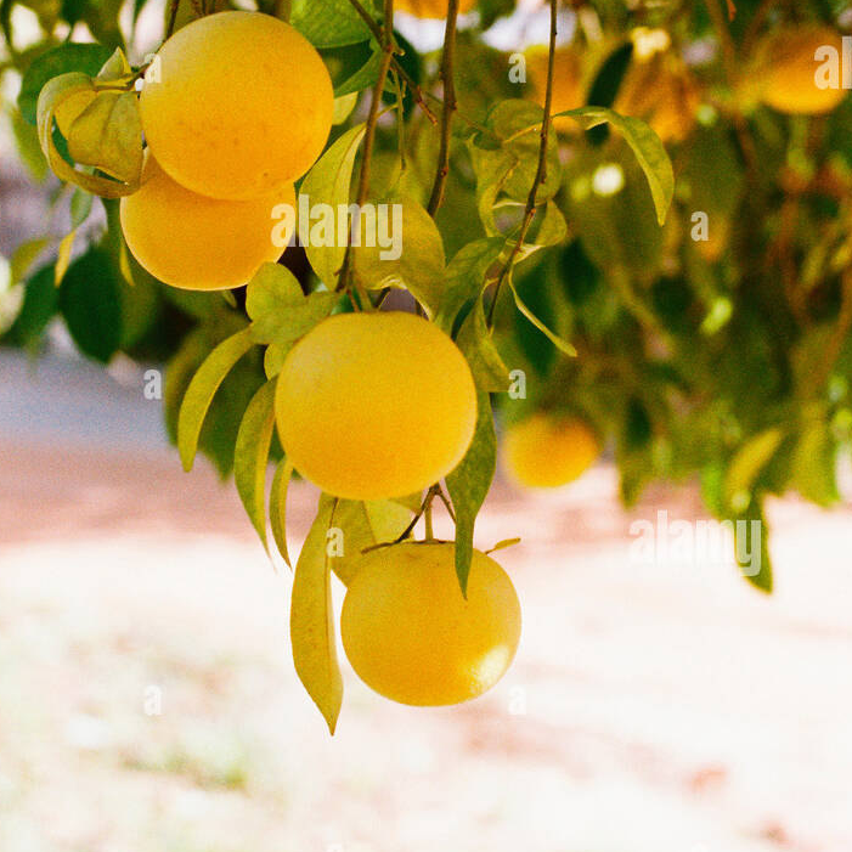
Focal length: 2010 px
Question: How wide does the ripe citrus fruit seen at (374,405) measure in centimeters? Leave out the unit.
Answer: 7.7

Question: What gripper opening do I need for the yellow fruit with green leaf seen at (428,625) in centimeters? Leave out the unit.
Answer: 7.7

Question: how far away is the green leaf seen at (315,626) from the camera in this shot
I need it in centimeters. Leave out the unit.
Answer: 87.9

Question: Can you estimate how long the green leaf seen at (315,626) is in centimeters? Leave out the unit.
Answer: 9.9

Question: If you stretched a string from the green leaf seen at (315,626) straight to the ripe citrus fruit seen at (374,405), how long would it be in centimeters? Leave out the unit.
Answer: 14.8

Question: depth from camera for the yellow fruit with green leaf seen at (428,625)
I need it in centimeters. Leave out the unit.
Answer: 85.7

